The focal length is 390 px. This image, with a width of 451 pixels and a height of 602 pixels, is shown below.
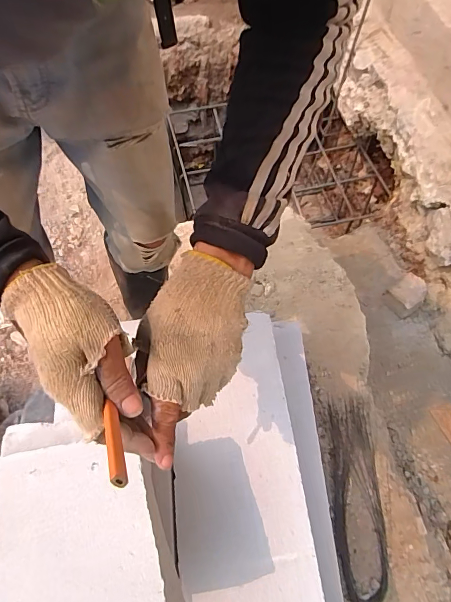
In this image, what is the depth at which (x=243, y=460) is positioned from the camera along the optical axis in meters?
0.61

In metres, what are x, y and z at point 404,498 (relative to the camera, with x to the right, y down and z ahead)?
(0.399, 0.441, 0.848)

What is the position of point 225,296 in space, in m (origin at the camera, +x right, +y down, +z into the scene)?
(-0.001, -0.003, 0.333)

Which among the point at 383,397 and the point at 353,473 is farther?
the point at 383,397

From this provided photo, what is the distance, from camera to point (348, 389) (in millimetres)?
953

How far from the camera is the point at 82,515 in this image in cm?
40.6

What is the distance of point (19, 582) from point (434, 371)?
1.29m

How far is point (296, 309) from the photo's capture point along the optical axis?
3.584 ft

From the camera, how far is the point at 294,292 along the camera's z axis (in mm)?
1120

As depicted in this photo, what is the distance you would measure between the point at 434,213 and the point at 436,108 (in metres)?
0.34

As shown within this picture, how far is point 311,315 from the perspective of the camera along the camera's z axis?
107.2 cm

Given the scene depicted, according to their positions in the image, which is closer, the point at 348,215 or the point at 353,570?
the point at 353,570

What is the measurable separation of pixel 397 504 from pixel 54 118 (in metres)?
0.95

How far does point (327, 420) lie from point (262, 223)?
0.72 metres

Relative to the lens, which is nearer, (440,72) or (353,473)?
(353,473)

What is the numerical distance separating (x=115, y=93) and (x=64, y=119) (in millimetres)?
72

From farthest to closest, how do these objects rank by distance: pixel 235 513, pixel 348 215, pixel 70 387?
1. pixel 348 215
2. pixel 235 513
3. pixel 70 387

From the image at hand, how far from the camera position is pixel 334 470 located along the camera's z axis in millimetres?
863

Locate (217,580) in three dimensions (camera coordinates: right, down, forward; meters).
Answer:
(-0.011, 0.400, 0.527)

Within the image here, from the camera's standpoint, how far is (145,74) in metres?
0.52

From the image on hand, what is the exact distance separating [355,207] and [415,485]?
142.9 cm

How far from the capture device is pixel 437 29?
1358 mm

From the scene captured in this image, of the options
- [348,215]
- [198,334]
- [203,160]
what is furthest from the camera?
[203,160]
